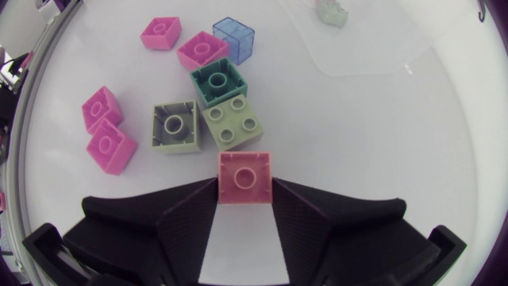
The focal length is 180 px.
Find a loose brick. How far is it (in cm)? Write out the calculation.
Position in the image: (232, 122)
Edge pixels: (211, 132), (253, 112)
Apparent size = sqrt((253 - 211)^2 + (132 - 112)^2) = 47 px
Actual size ≈ 3.0 cm
Depth = focal length * actual size / apparent size = 180 * 3.0 / 47 = 11.5 cm
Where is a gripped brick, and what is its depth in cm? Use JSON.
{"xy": [244, 176], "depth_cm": 13.3}
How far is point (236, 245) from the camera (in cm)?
10.9
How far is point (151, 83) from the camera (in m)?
0.14
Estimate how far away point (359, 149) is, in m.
0.14
